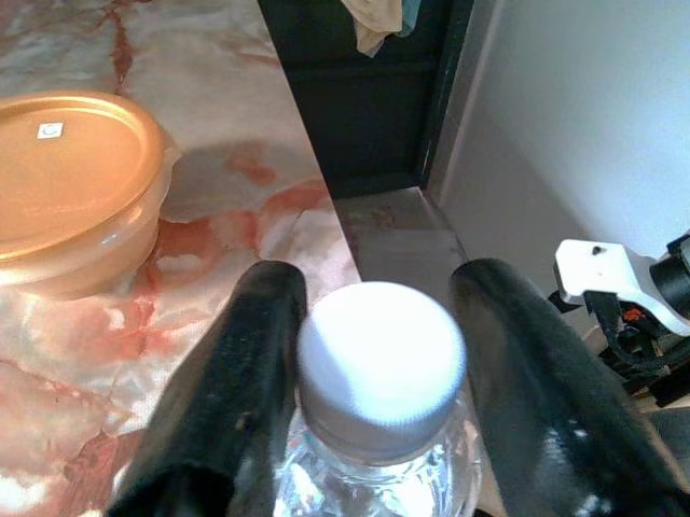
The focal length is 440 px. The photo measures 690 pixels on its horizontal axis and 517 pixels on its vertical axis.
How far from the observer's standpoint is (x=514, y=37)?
84.0 centimetres

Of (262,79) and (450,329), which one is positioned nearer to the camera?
(450,329)

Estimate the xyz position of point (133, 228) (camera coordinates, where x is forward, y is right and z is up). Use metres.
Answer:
(0.202, -0.101, 0.014)

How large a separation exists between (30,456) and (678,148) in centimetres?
75.0

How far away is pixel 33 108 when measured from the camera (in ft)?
0.775

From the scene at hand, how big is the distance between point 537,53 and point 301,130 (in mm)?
679

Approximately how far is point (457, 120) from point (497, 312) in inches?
41.74

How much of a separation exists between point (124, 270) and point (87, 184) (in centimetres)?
5.1

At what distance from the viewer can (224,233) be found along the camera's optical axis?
0.267 meters

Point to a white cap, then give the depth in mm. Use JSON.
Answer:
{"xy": [376, 344], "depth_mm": 77}

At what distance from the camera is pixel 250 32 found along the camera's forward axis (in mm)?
426

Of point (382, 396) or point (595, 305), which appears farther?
point (595, 305)

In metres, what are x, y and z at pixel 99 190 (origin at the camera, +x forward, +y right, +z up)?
(0.225, -0.130, 0.037)

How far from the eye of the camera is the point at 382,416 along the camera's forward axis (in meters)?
0.068

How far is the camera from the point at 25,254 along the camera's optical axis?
178 mm

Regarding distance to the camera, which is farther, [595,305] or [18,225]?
[595,305]

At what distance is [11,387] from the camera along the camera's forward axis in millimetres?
204

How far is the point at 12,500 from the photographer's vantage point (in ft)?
0.578
